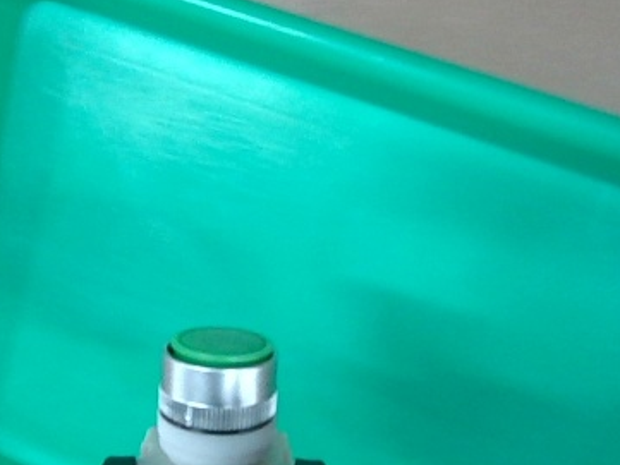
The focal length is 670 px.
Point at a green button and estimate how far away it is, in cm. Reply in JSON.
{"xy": [201, 345], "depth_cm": 14.7}
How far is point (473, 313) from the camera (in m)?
0.254
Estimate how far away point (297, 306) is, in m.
0.269
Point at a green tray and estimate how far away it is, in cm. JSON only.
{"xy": [521, 294], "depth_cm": 24.8}
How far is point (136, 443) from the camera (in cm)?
30.5
